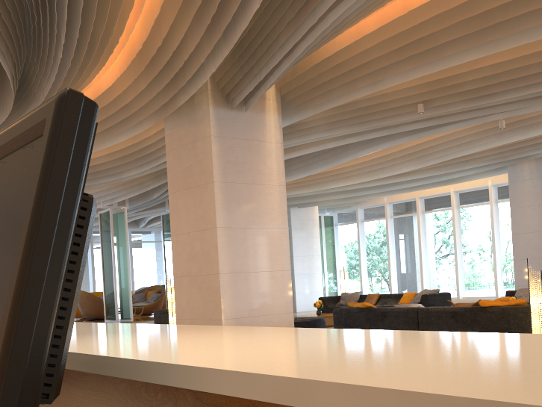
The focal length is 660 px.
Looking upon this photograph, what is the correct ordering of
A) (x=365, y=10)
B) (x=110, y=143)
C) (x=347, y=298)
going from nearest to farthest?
(x=365, y=10) < (x=110, y=143) < (x=347, y=298)

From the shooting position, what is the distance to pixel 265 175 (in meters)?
9.68

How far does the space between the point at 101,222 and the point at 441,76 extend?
41.3ft

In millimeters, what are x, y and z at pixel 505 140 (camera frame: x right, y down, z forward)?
(4571, -1241, 12792)

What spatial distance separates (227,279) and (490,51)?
4.40 metres

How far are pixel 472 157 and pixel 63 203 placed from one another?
1558 centimetres

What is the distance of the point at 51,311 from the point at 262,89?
8.30m

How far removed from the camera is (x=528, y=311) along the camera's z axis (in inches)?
318

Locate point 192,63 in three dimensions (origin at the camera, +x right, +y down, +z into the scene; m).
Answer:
(-0.91, -1.62, 8.06)

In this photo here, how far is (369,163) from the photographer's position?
1604 centimetres

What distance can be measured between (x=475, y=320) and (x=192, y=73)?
4.84 m

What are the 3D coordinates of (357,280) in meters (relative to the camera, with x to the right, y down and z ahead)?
(3.11, 2.74, 23.45)

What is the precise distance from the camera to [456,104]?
32.6 feet

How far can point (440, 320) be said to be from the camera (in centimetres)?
916

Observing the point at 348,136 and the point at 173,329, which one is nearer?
the point at 173,329

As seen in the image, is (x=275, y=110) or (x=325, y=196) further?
(x=325, y=196)

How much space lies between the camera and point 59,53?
7.16 meters

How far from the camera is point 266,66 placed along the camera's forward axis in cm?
785

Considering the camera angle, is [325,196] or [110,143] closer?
[110,143]

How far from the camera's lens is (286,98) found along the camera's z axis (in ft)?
32.9

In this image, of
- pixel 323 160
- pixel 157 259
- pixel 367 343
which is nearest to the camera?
pixel 367 343

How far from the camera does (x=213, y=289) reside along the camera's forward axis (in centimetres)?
908

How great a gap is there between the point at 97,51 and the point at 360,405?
27.7 feet
